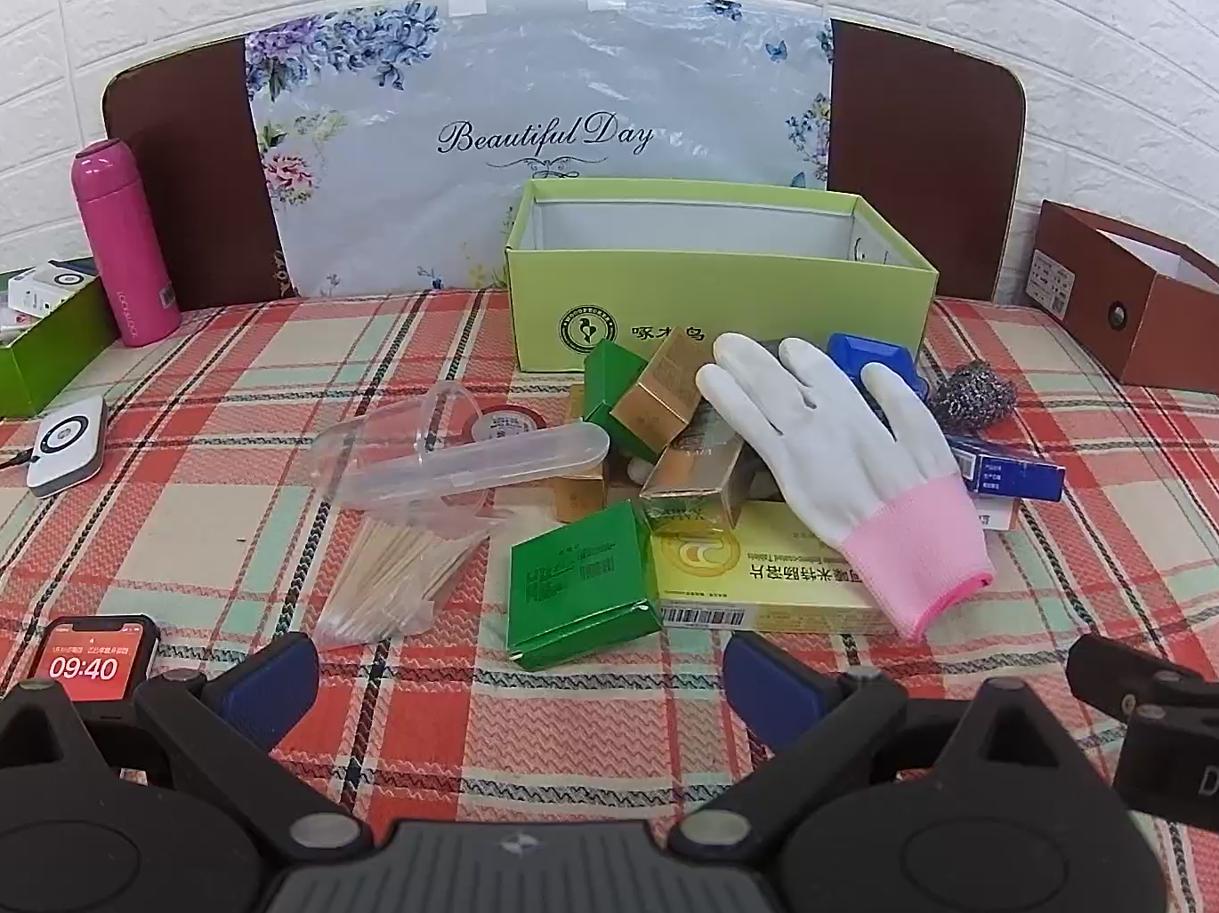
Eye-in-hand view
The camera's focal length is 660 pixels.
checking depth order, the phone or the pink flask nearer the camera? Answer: phone
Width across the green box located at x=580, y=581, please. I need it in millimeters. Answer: 63
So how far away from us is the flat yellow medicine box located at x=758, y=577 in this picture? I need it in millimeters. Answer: 269
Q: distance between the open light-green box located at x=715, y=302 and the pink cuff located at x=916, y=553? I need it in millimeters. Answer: 202
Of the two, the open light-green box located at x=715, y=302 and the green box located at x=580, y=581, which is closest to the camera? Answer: green box
